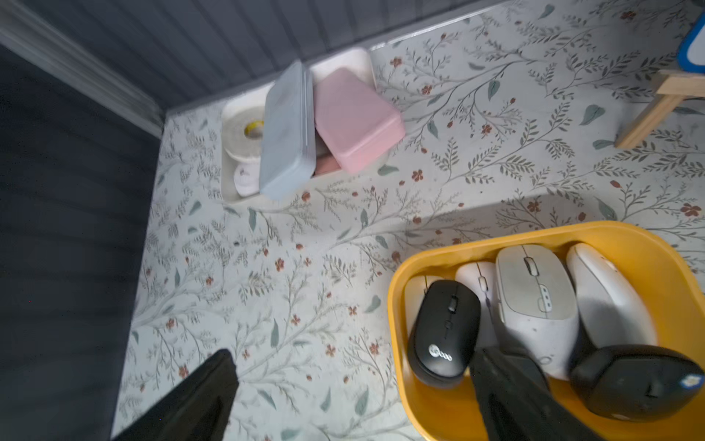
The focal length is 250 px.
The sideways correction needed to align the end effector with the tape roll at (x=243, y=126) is 18.1 centimetres left.
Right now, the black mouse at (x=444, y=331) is 17.3 centimetres from the gripper tips.
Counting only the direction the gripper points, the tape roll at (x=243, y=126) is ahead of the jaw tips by 37.4 centimetres.
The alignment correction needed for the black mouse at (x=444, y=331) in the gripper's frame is 8.9 centimetres right and 10.7 centimetres down.
